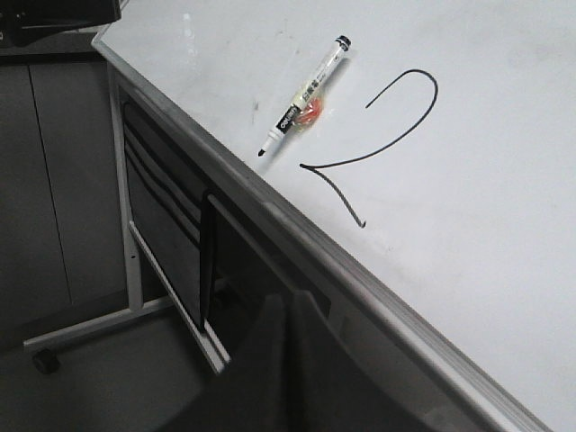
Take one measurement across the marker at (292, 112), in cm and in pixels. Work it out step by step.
Physical span: about 13.6 cm
Endpoints: (260, 156), (347, 38)
Span in the image = sqrt((347 - 260)^2 + (156 - 38)^2) = 147 px
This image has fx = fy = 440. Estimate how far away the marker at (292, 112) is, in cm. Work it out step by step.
Depth = focal length * physical span / span in the image = 440 * 13.6 / 147 = 40.7 cm
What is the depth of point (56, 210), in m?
1.062
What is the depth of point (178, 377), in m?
1.241
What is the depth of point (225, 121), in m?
0.509
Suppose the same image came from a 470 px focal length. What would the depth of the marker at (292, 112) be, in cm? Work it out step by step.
Depth = focal length * physical span / span in the image = 470 * 13.6 / 147 = 43.5 cm
